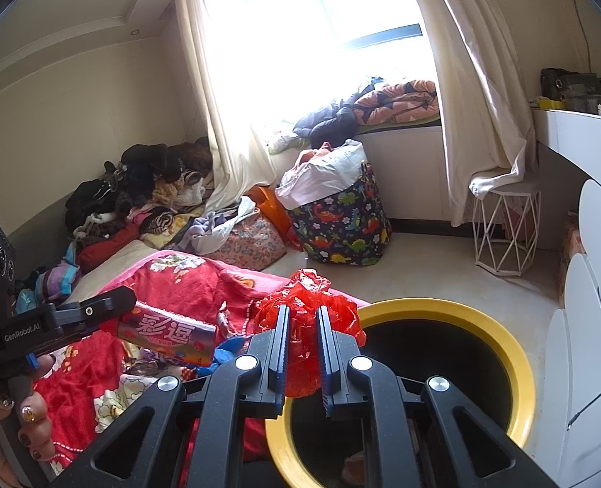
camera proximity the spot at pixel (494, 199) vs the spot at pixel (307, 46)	spot at pixel (494, 199)
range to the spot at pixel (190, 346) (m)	0.15
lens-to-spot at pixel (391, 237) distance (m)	1.52
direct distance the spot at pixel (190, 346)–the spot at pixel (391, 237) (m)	1.51
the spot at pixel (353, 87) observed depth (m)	1.47
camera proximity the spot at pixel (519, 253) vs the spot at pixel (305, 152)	spot at pixel (519, 253)
